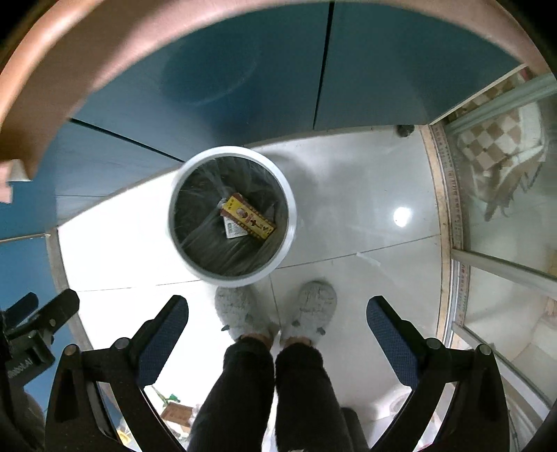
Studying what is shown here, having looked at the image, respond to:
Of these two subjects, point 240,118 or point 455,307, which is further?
point 455,307

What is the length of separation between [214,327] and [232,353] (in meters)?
0.194

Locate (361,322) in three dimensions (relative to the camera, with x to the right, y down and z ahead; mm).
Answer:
(274, 280, 623)

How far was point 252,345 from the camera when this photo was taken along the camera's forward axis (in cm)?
53.0

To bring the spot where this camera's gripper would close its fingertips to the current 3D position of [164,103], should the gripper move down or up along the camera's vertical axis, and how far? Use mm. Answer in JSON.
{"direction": "up", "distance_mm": 224}

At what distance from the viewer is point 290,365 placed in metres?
0.472

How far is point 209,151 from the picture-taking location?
0.359 metres

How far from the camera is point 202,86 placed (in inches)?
8.68

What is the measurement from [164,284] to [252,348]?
382 mm

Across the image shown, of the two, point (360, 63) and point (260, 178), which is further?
point (260, 178)

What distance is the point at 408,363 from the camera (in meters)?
0.066

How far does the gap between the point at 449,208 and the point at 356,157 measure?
0.360 m

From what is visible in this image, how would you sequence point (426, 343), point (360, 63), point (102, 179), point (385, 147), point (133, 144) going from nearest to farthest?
point (426, 343) → point (360, 63) → point (133, 144) → point (102, 179) → point (385, 147)

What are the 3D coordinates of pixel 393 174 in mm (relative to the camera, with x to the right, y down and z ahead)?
(349, -189, 562)

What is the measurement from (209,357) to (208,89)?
2.657ft

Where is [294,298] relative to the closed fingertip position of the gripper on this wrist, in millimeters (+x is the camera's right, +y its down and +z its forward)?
(51, 151, 503)

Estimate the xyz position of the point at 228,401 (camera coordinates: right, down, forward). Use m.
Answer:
(-0.092, 0.313, 0.314)

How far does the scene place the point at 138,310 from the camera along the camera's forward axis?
0.693 m

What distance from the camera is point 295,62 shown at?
0.668 feet

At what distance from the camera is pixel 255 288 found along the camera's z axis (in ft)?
2.095

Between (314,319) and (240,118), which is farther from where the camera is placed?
(314,319)

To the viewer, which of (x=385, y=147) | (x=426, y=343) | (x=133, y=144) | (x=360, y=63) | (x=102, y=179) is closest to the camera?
(x=426, y=343)

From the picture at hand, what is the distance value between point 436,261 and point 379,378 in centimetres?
49.7

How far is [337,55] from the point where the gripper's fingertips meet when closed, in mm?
281

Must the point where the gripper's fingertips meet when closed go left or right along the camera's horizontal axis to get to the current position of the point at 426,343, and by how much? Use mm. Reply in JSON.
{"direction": "right", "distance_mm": 62}

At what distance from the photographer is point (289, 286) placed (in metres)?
0.629

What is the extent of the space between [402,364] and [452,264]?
736 millimetres
